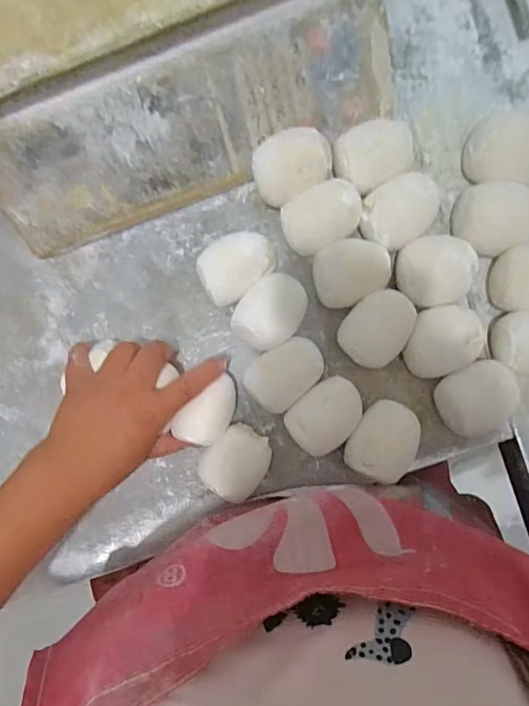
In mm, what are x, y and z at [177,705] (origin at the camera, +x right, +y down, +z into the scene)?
(-40, 160, 190)

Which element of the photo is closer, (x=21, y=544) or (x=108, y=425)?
(x=21, y=544)

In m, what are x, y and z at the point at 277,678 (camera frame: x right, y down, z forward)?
(0.006, 0.152, 0.199)

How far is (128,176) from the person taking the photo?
0.434 metres

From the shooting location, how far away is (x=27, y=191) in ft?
1.393

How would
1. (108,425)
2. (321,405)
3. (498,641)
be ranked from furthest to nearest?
(321,405)
(108,425)
(498,641)

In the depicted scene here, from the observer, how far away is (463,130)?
0.460m

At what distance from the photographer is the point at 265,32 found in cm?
40.0

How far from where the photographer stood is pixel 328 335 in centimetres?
44.1

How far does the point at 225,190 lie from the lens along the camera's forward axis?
458mm

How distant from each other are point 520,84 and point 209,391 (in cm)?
36.8

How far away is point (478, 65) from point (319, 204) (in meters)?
0.192

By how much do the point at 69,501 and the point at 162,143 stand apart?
292mm

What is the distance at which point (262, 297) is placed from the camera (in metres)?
0.405

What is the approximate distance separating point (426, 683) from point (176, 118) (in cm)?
41.9

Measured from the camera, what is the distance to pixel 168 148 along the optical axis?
430 mm

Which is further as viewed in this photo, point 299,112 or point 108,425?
point 299,112

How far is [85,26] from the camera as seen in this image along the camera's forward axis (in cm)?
38.4

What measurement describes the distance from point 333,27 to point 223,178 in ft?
0.422

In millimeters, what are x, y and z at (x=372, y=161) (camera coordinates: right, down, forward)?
(84, -144, 424)

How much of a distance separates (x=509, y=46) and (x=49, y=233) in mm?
421

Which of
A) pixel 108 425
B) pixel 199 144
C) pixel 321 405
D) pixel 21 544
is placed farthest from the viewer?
pixel 199 144

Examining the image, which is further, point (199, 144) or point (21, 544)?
point (199, 144)
